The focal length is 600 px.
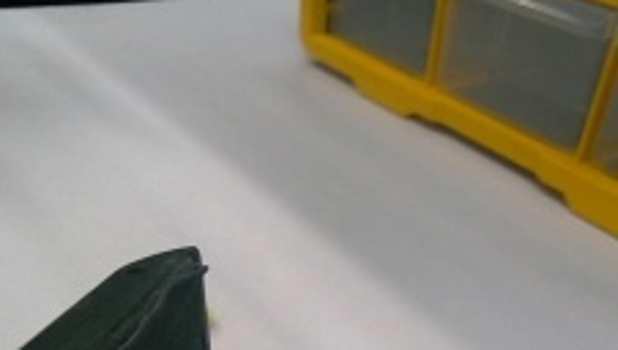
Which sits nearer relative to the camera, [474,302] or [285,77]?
[474,302]

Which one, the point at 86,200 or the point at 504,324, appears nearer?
the point at 504,324

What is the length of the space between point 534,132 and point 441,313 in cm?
14.8

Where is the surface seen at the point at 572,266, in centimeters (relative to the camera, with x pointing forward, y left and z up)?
(27.3, -12.9, -4.4)

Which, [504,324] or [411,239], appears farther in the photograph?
[411,239]

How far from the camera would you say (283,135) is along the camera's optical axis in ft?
1.251

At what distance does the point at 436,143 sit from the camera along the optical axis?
383 millimetres

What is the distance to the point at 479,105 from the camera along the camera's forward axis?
0.369 meters

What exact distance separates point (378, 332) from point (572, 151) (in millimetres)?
167

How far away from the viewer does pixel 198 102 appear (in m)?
0.416

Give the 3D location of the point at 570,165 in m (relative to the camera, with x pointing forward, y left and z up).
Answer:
(0.314, -0.145, 0.006)

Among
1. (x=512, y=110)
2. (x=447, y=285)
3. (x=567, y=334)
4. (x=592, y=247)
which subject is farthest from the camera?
(x=512, y=110)

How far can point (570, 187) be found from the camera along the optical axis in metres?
0.313

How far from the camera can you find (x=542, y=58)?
1.054 feet

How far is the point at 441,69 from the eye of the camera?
38.9cm

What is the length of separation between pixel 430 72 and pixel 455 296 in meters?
0.187

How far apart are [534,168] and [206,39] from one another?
1.000 feet

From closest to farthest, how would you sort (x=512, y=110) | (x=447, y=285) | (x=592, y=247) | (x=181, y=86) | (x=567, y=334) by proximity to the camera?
(x=567, y=334) < (x=447, y=285) < (x=592, y=247) < (x=512, y=110) < (x=181, y=86)

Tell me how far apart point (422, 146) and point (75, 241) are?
0.679 ft

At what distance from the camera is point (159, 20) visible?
56.0cm

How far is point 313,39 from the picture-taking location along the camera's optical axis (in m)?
0.480

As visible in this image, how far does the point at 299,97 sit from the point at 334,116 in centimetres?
3.9

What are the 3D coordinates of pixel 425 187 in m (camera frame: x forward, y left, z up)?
(0.334, -0.067, -0.007)
